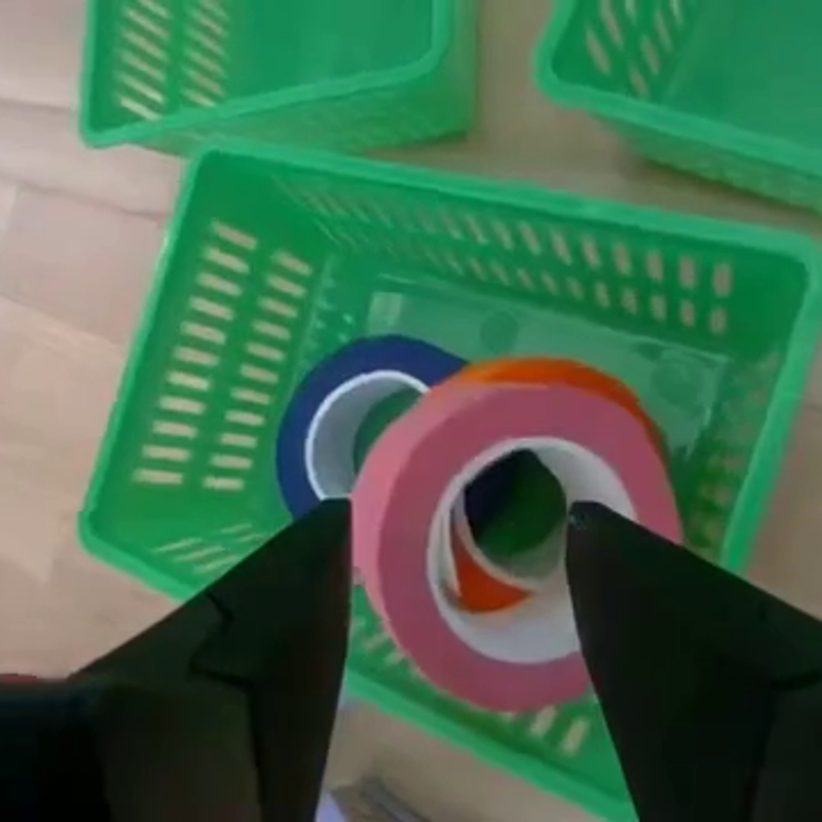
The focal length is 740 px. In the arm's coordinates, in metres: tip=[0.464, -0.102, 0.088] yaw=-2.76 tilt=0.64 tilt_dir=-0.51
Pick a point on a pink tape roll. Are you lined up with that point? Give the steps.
Pink tape roll: pixel (514, 542)
Going straight down, the gripper lands at: (595, 523)
Offset right in the image ≈ -0.020 m
Offset up in the image ≈ -0.005 m
Image right, in the arm's axes = (cos(yaw), sin(yaw)) = (cos(-2.76), sin(-2.76)) = (-0.928, -0.372)
Image up, in the arm's axes = (-sin(yaw), cos(yaw)) = (0.372, -0.928)
Move = offset right * image right + offset up * image up = -0.020 * (-0.928, -0.372) + (-0.005) * (0.372, -0.928) = (0.017, 0.012) m
New position = tip + move = (0.464, -0.102) + (0.017, 0.012) = (0.481, -0.090) m
Distance to move = sqrt(0.017^2 + 0.012^2) = 0.021 m
Lined up (within 0.02 m)? 0.021 >= 0.02, so no
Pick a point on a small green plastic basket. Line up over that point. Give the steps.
Small green plastic basket: pixel (220, 297)
Going straight down, the gripper lands at: (595, 523)
Offset right in the image ≈ -0.093 m
Offset up in the image ≈ 0.062 m
Image right, in the arm's axes = (cos(yaw), sin(yaw)) = (cos(-2.76), sin(-2.76)) = (-0.928, -0.372)
Image up, in the arm's axes = (-sin(yaw), cos(yaw)) = (0.372, -0.928)
Move = offset right * image right + offset up * image up = -0.093 * (-0.928, -0.372) + 0.062 * (0.372, -0.928) = (0.109, -0.023) m
New position = tip + move = (0.464, -0.102) + (0.109, -0.023) = (0.573, -0.125) m
Distance to move = sqrt(0.109^2 + (-0.023)^2) = 0.111 m
Lined up already (within 0.02 m)? 0.111 >= 0.02, so no
